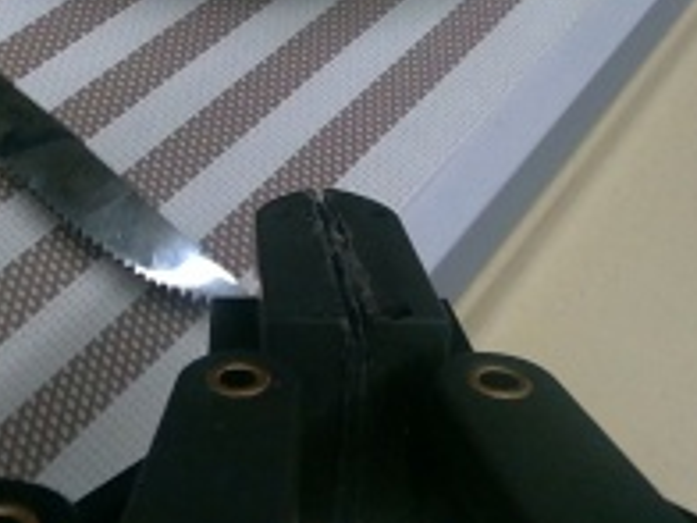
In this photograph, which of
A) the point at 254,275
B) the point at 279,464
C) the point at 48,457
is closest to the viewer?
the point at 279,464

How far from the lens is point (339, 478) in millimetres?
81

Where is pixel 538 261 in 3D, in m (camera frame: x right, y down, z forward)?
(0.039, 0.000, 0.168)

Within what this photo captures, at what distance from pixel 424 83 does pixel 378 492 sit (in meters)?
0.127

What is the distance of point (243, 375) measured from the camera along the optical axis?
0.073 metres

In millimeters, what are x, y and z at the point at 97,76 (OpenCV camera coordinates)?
(-57, -42, 168)

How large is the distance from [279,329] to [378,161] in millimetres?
103

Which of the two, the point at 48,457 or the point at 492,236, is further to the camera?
the point at 492,236

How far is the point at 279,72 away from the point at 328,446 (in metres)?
0.119

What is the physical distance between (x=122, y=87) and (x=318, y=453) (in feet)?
0.382

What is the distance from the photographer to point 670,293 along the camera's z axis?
174 mm

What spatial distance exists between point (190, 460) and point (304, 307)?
0.022m

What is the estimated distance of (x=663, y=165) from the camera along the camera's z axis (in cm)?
19.1

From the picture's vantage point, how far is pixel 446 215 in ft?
0.564

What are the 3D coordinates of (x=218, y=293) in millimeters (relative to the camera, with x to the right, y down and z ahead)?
(-25, 6, 148)

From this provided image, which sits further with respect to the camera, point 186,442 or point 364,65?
point 364,65

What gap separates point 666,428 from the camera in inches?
6.27

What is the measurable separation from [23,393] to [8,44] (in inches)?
3.26

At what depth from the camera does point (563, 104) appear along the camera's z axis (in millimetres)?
196

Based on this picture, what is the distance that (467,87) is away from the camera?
0.629 feet

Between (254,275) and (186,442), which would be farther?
(254,275)

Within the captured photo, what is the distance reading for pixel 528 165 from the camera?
0.606ft

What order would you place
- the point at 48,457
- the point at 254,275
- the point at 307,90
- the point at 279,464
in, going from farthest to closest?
the point at 307,90
the point at 254,275
the point at 48,457
the point at 279,464
